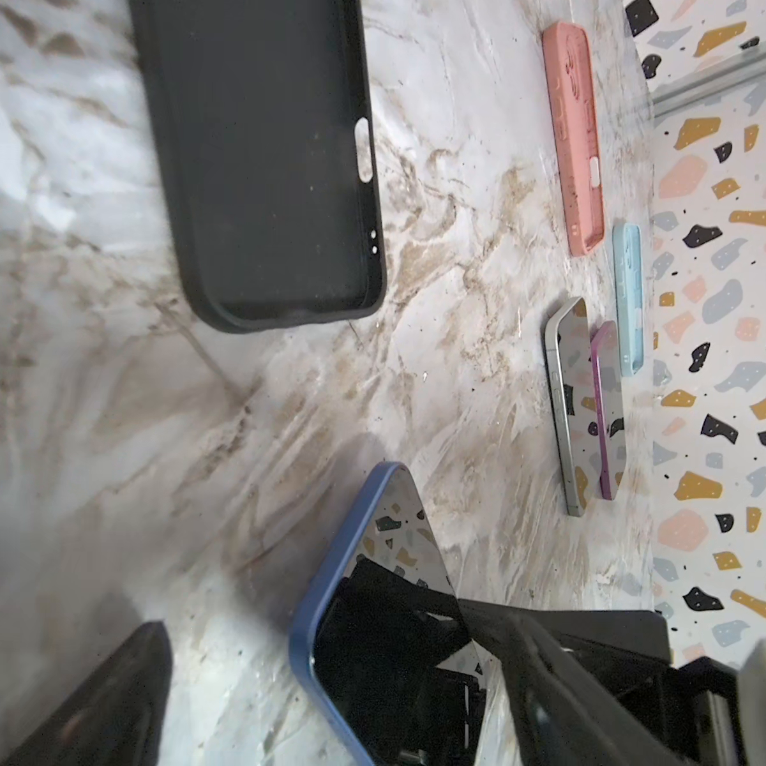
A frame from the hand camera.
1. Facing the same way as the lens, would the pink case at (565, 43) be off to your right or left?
right
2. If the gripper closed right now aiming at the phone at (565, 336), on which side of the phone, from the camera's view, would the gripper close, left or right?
left
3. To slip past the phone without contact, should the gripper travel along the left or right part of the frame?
left
